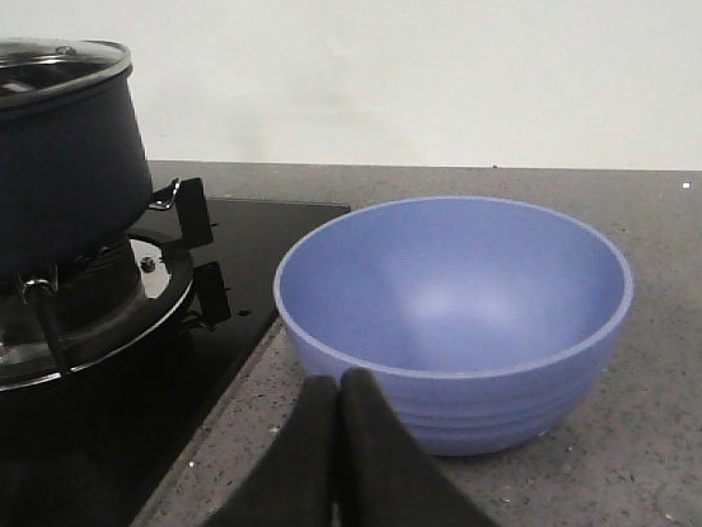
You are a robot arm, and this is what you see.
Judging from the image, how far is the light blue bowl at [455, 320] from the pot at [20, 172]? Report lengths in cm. about 22.7 cm
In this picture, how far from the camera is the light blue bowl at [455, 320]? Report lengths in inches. about 13.1 in
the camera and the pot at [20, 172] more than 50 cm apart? no
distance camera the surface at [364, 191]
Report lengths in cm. about 53.9 cm
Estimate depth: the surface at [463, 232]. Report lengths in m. about 0.328 m
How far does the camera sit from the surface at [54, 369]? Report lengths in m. about 0.333 m
